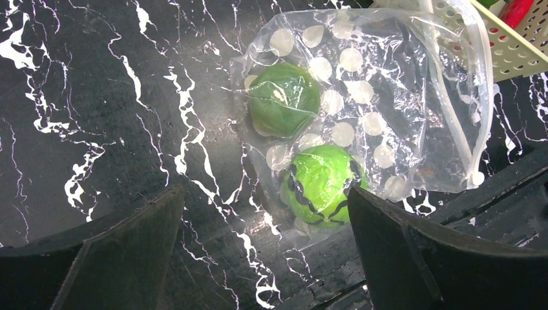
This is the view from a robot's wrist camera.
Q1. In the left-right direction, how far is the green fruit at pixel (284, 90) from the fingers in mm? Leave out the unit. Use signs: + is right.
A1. 17

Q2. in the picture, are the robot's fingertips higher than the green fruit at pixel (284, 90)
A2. no

